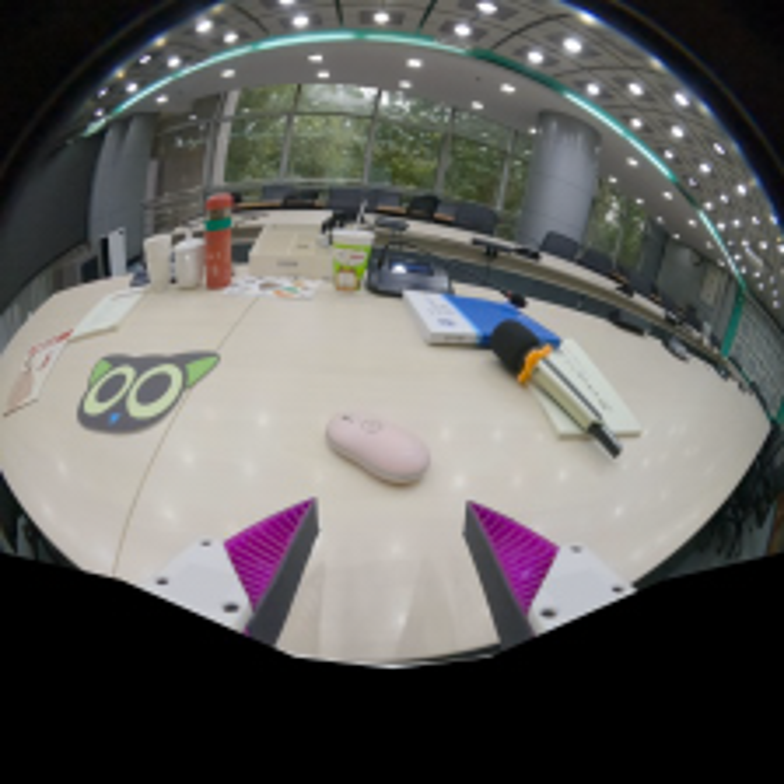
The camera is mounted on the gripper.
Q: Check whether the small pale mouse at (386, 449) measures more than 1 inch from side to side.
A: yes
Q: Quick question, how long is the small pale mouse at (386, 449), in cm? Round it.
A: 10 centimeters
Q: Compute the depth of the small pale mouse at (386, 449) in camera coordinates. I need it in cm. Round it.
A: 27 centimeters
